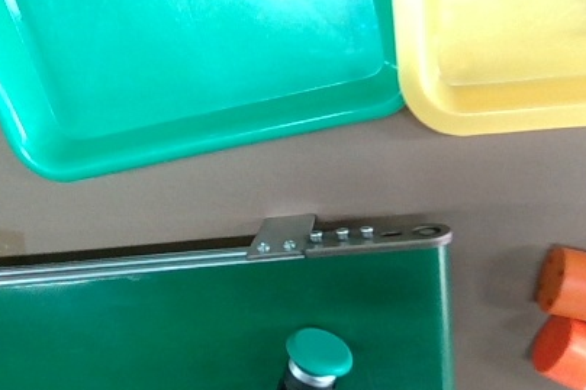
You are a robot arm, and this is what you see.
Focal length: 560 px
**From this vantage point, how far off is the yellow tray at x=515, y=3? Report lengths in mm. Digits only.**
321

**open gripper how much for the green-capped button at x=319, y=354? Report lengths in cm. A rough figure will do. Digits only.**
3

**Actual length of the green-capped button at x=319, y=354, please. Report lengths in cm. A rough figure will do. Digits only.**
4

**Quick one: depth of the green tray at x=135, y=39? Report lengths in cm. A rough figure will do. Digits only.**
33

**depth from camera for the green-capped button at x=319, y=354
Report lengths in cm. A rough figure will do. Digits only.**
33

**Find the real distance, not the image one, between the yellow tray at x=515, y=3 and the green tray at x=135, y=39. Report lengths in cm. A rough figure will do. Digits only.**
23

